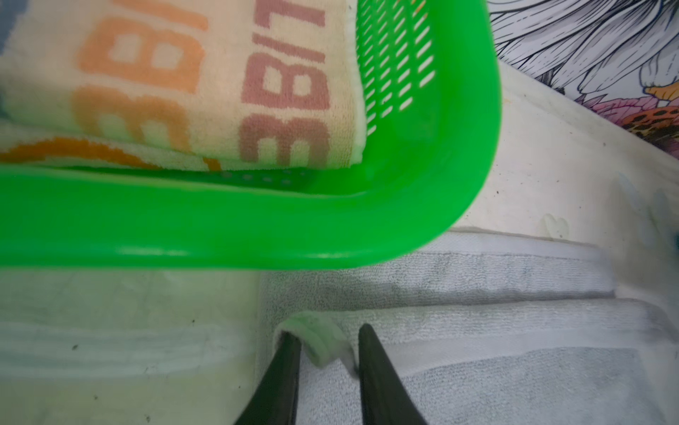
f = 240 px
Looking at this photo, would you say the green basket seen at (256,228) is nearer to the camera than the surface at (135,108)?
Yes.

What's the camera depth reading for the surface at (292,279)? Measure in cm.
14.0 cm.

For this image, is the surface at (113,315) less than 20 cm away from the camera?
Yes.

